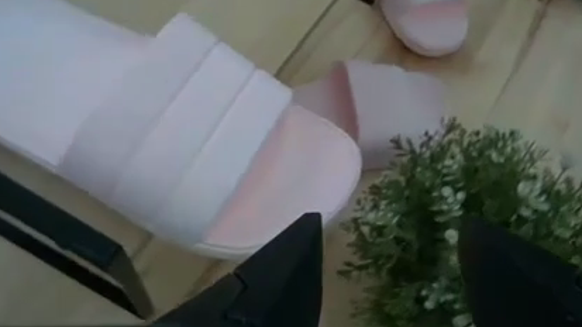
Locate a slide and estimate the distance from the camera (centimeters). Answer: <138, 114>, 21.2 centimetres
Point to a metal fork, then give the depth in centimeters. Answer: Not in the image
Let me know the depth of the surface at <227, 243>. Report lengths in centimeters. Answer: 22.5 centimetres
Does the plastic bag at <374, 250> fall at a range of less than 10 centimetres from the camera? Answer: Not in frame
